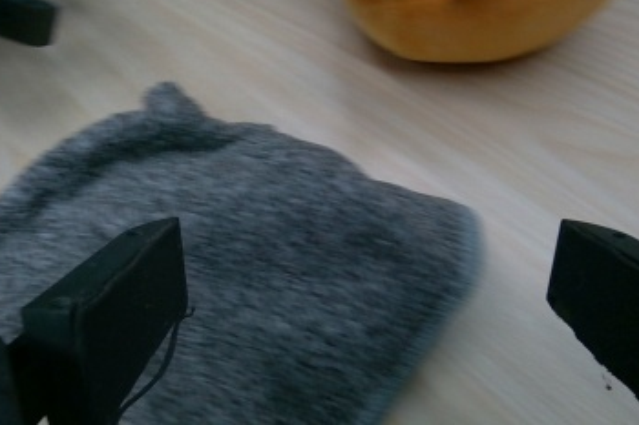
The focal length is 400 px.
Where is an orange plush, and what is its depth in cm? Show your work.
Location: (437, 24)
Edge pixels: (358, 24), (577, 24)
Size in pixels = 577 - 358 = 219 px
Physical size ≈ 9.9 cm
Distance = focal length · physical size / size in pixels = 400 · 9.9 / 219 = 18.1 cm
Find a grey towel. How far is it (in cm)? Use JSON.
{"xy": [331, 256], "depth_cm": 15.1}
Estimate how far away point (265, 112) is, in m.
0.200
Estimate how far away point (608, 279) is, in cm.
7.3
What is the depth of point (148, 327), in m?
0.073
